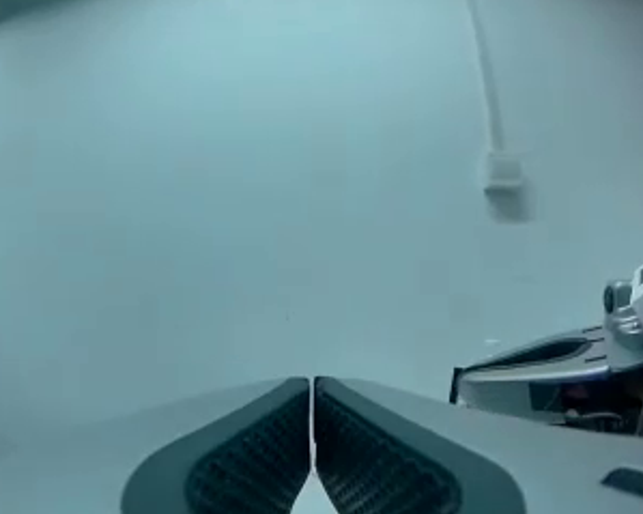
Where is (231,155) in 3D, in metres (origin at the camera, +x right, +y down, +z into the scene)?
(-0.242, -0.269, 0.824)

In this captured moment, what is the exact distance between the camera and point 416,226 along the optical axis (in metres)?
0.784

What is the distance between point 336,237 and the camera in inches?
31.34

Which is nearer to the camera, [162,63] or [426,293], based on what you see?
[426,293]

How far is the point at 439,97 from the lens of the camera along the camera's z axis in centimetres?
79.1

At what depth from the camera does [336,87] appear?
81.2cm

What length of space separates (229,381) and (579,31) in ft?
4.957

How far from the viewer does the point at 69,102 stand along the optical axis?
881mm

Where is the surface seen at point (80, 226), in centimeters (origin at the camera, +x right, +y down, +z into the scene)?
(-73.3, -7.6, 85.1)

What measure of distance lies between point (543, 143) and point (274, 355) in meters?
0.908

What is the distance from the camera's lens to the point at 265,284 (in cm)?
80.3

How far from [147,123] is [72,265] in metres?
0.494

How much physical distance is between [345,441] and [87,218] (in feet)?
3.465

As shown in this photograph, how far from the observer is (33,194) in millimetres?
874

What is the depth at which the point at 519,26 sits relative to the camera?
0.779 m

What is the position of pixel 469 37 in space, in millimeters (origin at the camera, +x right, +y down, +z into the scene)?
(449, -637, 790)

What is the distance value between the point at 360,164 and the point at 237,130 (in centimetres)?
34.8

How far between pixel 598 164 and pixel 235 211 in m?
1.027

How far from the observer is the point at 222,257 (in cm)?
81.4

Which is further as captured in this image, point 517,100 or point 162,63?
point 162,63
